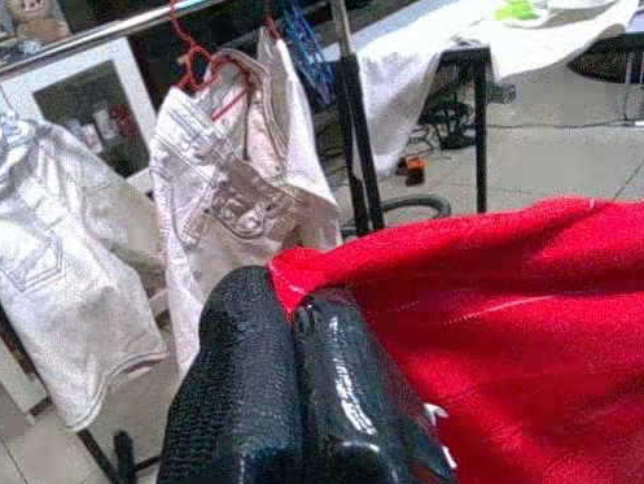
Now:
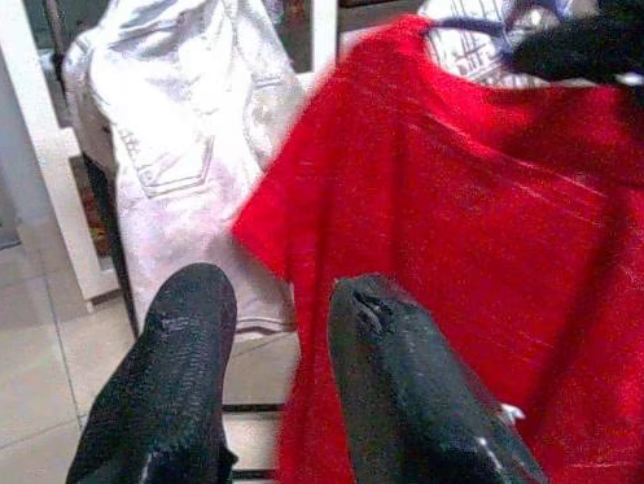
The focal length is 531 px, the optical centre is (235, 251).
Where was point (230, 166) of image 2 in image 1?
[79, 254]
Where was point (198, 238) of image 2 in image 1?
[68, 308]
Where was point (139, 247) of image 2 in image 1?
[26, 326]
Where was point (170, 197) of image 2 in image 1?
[38, 287]
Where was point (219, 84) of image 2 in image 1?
[57, 203]
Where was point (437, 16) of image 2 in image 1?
[167, 123]
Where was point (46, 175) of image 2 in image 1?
out of view
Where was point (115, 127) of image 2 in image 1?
out of view
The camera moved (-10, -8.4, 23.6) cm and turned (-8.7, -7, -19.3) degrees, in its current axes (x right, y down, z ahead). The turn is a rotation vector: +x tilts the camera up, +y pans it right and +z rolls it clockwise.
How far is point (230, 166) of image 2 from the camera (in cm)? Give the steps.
Same point in image 1: (79, 254)
Lens distortion: small
Corrected for the turn = (79, 254) rotated by (8.7, 7, 19.3) degrees = (165, 134)
Parallax in x = 165 - 230 = -65 px
Pixels from centre = 165 - 235 = -70 px
Depth = (focal length × move right - pixels from centre × move ahead) / parallax = (531 × (-10) - (-70) × 23.6) / (-65) = (-5310 - (-1652)) / (-65) = -3658 / (-65) = 56.3 cm
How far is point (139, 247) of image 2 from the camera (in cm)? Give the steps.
Same point in image 1: (26, 326)
Lens distortion: small
Corrected for the turn = (26, 326) rotated by (8.7, 7, 19.3) degrees = (98, 185)
Parallax in y = 185 - 247 = -62 px
Pixels from centre = 185 - 251 = -66 px
Depth = (focal length × move down - pixels from centre × move ahead) / parallax = (531 × (-8.4) - (-66) × 23.6) / (-62) = (-4460.4 - (-1557.6)) / (-62) = -2902.8 / (-62) = 46.8 cm
